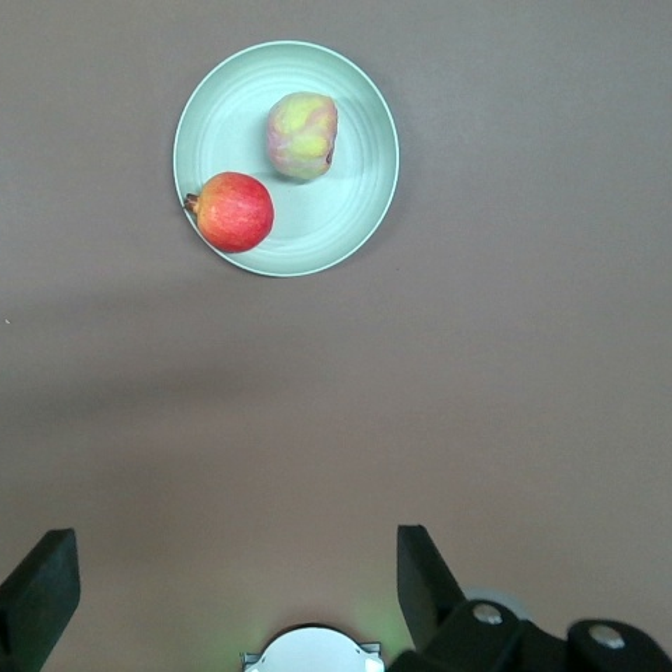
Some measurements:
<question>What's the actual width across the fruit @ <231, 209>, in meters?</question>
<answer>I'd say 0.073 meters.</answer>
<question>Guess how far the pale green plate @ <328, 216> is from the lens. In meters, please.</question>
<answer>Around 0.569 meters.</answer>
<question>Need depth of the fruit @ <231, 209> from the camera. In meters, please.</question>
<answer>Its depth is about 0.503 meters.</answer>
